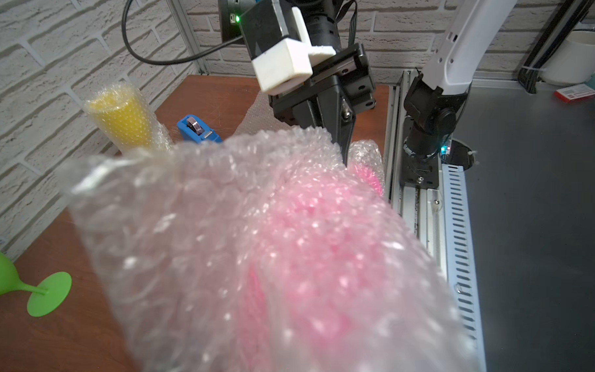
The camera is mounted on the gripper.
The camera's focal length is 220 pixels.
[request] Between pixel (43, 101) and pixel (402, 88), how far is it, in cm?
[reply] 84.6cm
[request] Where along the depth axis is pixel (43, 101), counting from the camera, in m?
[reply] 0.475m
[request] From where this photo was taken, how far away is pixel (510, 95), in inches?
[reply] 21.8in
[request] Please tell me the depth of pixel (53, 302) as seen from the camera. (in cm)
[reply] 38.3cm
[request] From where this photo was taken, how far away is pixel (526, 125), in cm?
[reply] 49.4cm
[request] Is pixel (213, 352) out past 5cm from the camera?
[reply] yep
